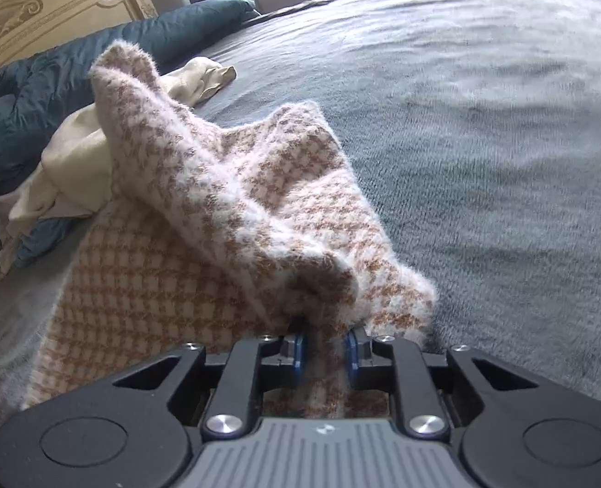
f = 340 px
**Question:** Compare the point at x=418, y=128 with the point at x=338, y=440: which one is closer to the camera? Answer in JSON.
**Answer:** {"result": "point at x=338, y=440"}

**Question:** Camera-to-point at x=473, y=209 range? Answer in centimetres. Answer in JSON.
**Answer:** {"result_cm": 19.4}

**Question:** Tell me how far it is between the point at x=338, y=440 and the point at x=238, y=64. Answer in centimetres. Answer in JSON.
**Answer:** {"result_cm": 71.8}

**Question:** If I drew a straight line from the point at x=79, y=224 to the point at x=149, y=22, how long would it be? Answer in centimetres. Answer in JSON.
**Answer:** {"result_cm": 93.3}

**Question:** What is the depth value of the point at x=149, y=22? Answer in centimetres. Answer in JSON.
**Answer:** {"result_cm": 93.6}

